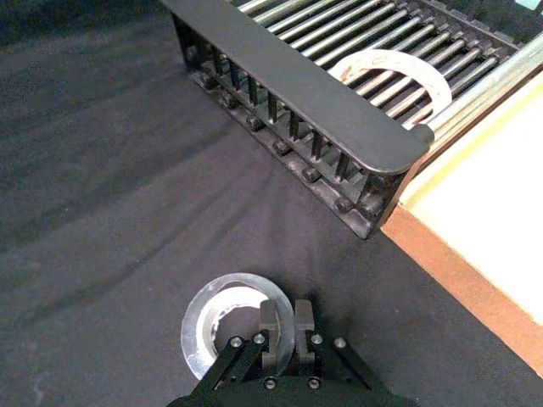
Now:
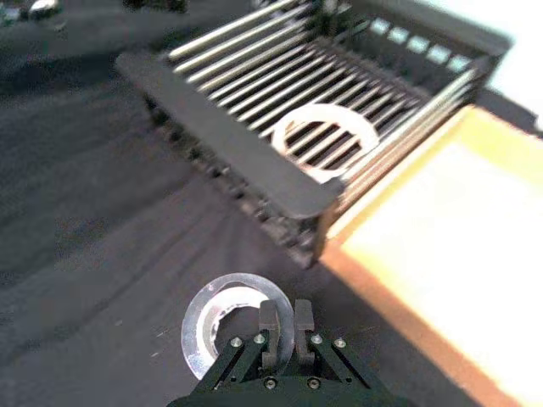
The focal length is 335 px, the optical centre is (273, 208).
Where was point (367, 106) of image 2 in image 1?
[436, 54]
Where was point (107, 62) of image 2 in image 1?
[134, 0]
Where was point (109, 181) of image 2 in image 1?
[137, 131]
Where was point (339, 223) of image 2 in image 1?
[412, 185]
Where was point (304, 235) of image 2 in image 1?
[366, 198]
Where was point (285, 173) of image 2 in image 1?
[360, 116]
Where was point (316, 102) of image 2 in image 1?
[376, 47]
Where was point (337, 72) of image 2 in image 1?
[399, 13]
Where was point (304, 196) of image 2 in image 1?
[386, 145]
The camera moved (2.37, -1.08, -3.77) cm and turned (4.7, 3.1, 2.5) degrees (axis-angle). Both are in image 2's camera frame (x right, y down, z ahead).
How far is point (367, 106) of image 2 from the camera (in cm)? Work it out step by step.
Same point in image 1: (436, 54)
Lens distortion: small
Without the rotation = (436, 54) rotated by (-4.7, -3.1, -2.5) degrees = (403, 83)
Disparity in x = 403 - 367 = 36 px
Pixels from centre = 403 - 273 = 130 px
Depth = (focal length · move right - pixels from centre · move ahead) / disparity = (335 · 2.37 - 130 · (-3.77)) / 36 = (793.95 - (-490.1)) / 36 = 1284.05 / 36 = 35.7 cm
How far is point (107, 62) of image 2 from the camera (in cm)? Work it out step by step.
Same point in image 1: (134, 0)
Lens distortion: small
Without the rotation = (134, 0) rotated by (-4.7, -3.1, -2.5) degrees = (111, 38)
Disparity in y = 38 - 62 = -24 px
Pixels from centre = 38 - 208 = -170 px
Depth = (focal length · move down - pixels from centre · move ahead) / disparity = (335 · (-1.08) - (-170) · (-3.77)) / (-24) = (-361.8 - 640.9) / (-24) = -1002.7 / (-24) = 41.8 cm
